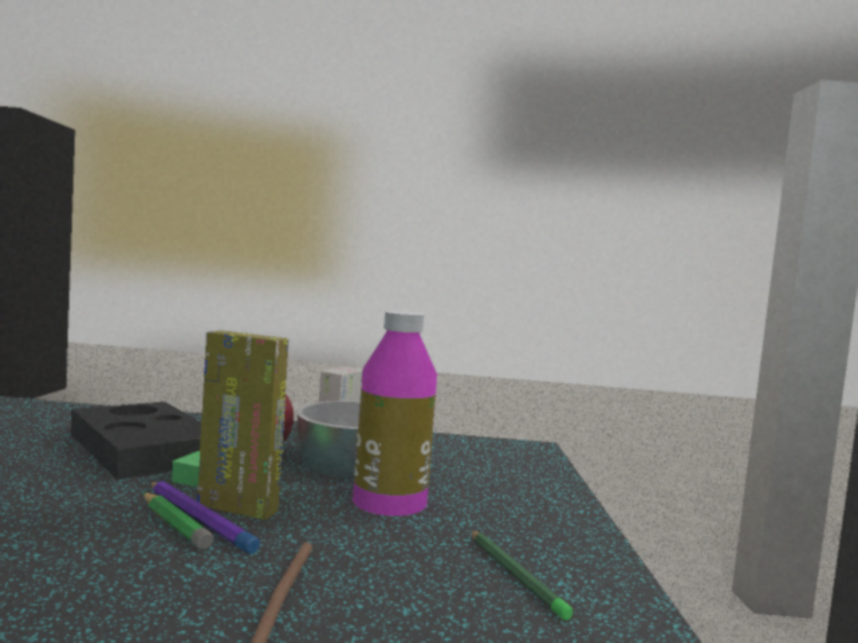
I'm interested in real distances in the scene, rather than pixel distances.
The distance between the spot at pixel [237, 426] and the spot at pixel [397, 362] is 118 mm.
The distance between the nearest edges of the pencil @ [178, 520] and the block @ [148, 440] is 49 mm.
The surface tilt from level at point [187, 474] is 90 deg.
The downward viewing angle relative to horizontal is 4 deg.
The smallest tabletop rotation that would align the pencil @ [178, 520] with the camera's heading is 47 deg.
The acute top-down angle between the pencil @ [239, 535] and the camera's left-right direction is 40 deg.
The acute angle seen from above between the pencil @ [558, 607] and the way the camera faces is 26 deg.
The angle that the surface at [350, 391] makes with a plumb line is 0 deg.
